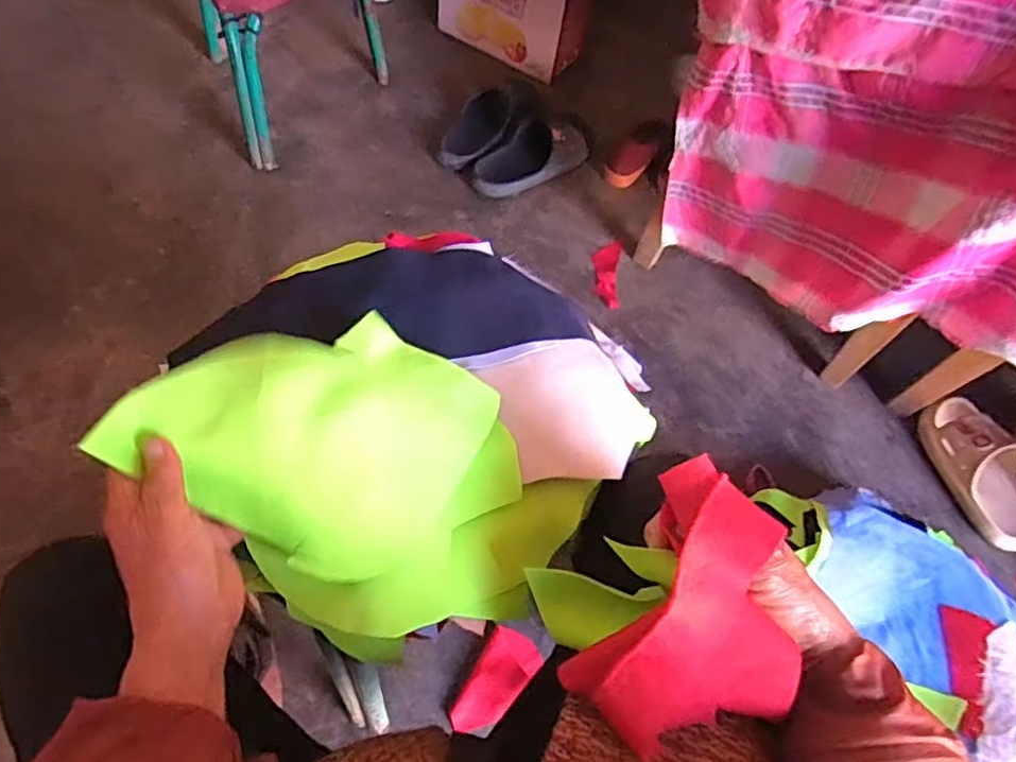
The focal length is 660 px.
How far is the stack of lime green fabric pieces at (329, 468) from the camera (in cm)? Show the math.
Opposite edges: (78, 445), (524, 491)
Physical size parallel to the image plane ≈ 29.2 cm
Apparent size = sqrt((524 - 78)^2 + (491 - 445)^2) = 448 px
Depth = focal length * physical size / apparent size = 660 * 29.2 / 448 = 43.0 cm
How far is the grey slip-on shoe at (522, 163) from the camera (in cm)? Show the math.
Opposite edges: (470, 185), (585, 134)
Physical size parallel to the image plane ≈ 22.6 cm
Apparent size = sqrt((585 - 470)^2 + (185 - 134)^2) = 126 px
Depth = focal length * physical size / apparent size = 660 * 22.6 / 126 = 118.4 cm
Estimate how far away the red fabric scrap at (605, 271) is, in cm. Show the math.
Opposite edges: (614, 241), (609, 309)
Physical size parallel to the image plane ≈ 11.5 cm
Apparent size = sqrt((614 - 609)^2 + (309 - 241)^2) = 68 px
Depth = focal length * physical size / apparent size = 660 * 11.5 / 68 = 111.6 cm
